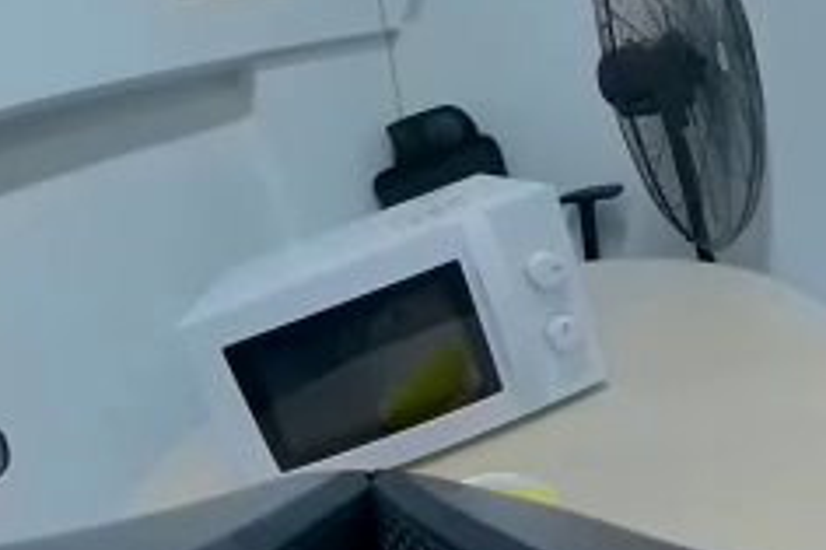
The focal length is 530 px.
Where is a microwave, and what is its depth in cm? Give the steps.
Location: (421, 327)
Endpoints: (208, 407), (579, 268)
Apparent size = √((579 − 208)² + (407 − 268)²) = 396 px
Physical size ≈ 43.1 cm
Depth = focal length × physical size ÷ apparent size = 530 × 43.1 ÷ 396 = 57.7 cm
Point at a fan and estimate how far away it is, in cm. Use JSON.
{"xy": [677, 71], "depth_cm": 98.8}
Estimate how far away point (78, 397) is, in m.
1.16
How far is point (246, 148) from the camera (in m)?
1.60
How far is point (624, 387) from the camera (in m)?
0.57
